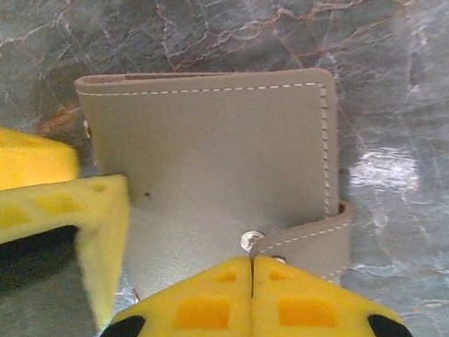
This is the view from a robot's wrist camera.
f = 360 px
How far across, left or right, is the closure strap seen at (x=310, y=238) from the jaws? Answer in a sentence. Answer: The side-to-side move that centers the gripper on the closure strap seen at (x=310, y=238) is 1.6 cm to the right.
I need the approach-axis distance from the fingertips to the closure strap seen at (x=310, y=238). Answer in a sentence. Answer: Moving straight along its axis, the tool tip reaches the level of the closure strap seen at (x=310, y=238) after 1.1 cm.
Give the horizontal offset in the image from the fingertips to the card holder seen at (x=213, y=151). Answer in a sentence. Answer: I need to move sideways to line up with the card holder seen at (x=213, y=151), and the move is 1.2 cm to the left.
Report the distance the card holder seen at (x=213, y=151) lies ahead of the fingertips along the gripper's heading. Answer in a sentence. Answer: In the pointing direction, the distance still to close between the jaws and the card holder seen at (x=213, y=151) is 2.2 cm.
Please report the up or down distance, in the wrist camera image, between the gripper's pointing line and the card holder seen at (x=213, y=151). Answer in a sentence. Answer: On the wrist cam picture, the card holder seen at (x=213, y=151) is away from where the fingers aim, vertically, by 2.4 cm up.
